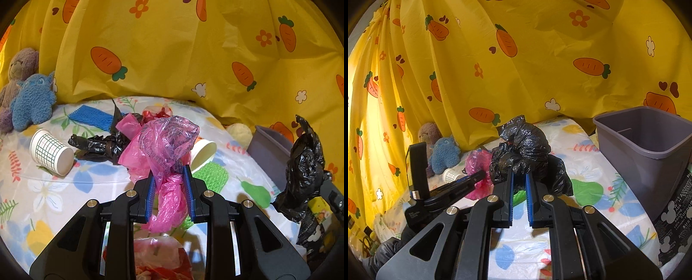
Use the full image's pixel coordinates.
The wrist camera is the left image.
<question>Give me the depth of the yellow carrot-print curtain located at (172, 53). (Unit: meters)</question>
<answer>I'd say 0.339 m.</answer>
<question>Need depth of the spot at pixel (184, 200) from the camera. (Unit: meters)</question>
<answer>I'd estimate 0.103 m.</answer>
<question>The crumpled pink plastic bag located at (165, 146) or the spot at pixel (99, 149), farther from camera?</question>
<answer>It would be the spot at pixel (99, 149).</answer>
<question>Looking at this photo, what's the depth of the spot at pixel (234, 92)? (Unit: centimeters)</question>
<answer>Somewhere near 51.9 cm.</answer>
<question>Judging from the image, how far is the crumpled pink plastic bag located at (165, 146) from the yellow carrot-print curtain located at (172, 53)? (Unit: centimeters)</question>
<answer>About 35.0 cm.</answer>
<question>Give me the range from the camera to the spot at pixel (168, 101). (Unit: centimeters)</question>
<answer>45.7 cm or so.</answer>
